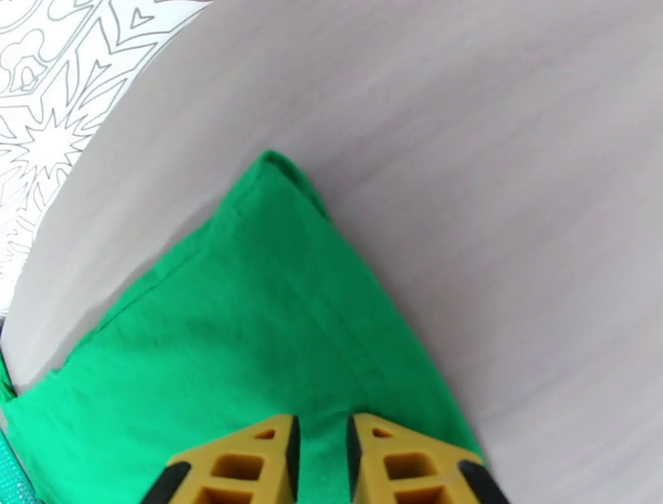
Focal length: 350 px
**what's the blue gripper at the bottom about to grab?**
the gripper is yellow and black, not blue, and it's over some green fabric.

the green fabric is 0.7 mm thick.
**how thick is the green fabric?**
0.7 mm

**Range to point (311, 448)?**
96 millimeters

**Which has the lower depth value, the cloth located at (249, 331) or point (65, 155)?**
the cloth located at (249, 331)

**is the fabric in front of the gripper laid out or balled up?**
laid out mostly flat

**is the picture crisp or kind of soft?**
a bit soft and blurry

